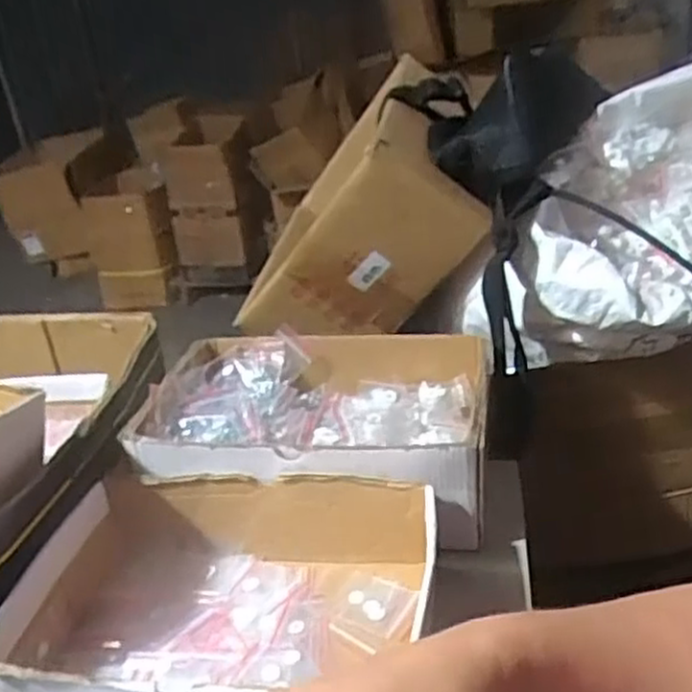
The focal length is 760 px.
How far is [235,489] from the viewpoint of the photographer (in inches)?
20.61

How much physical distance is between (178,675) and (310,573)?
0.370ft

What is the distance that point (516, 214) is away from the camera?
1.968 ft

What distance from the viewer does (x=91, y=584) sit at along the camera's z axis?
19.57 inches

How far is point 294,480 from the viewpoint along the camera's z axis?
0.514 metres

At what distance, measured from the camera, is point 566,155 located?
0.693 metres

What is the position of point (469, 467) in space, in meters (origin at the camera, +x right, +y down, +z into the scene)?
(0.080, 0.079, 0.489)

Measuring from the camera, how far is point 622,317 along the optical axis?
22.47 inches

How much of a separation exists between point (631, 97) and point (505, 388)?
0.962 ft

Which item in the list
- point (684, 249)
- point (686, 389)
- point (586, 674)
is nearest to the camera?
point (586, 674)

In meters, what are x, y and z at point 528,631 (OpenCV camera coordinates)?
(0.076, 0.118, 0.308)

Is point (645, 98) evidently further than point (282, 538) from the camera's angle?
Yes

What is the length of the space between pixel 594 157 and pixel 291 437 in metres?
0.370

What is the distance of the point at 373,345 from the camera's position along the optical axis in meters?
0.644

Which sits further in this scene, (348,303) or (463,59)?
(463,59)

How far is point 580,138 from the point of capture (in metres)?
0.701

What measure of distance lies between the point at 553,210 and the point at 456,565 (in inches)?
11.69

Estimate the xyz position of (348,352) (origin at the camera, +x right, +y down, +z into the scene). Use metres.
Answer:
(0.002, 0.006, 0.650)

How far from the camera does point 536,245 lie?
0.597m

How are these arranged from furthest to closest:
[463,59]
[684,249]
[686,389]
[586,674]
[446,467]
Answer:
[463,59], [686,389], [684,249], [446,467], [586,674]

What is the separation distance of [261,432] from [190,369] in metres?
0.093

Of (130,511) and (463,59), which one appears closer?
(130,511)

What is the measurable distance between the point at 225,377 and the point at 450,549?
0.789ft
